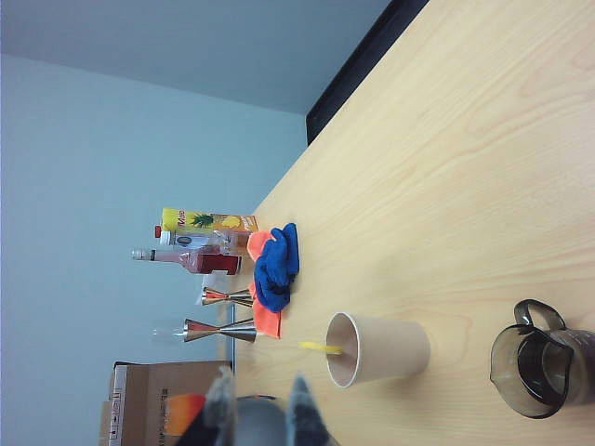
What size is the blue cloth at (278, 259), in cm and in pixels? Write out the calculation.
Actual size ~ 17.3 cm
Opposite edges: (264, 307), (290, 223)
Size in the image = sqrt((290 - 264)**2 + (307 - 223)**2) = 88 px
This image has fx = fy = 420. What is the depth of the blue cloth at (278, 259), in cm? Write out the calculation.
Depth = focal length * actual size / size in the image = 420 * 17.3 / 88 = 82.6 cm
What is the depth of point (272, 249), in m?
0.834
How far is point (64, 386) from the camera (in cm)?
168.4
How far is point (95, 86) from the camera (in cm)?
222.2
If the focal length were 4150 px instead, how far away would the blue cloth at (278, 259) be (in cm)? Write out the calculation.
Depth = focal length * actual size / size in the image = 4150 * 17.3 / 88 = 815.9 cm
